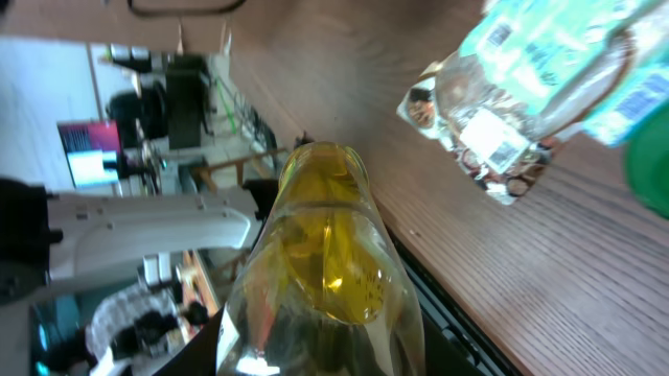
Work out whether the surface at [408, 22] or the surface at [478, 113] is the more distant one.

The surface at [408, 22]

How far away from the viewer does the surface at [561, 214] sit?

0.28 metres

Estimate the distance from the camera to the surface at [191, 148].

2.90 metres

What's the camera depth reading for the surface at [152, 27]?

0.70 metres

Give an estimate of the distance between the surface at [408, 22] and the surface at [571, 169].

0.23 metres

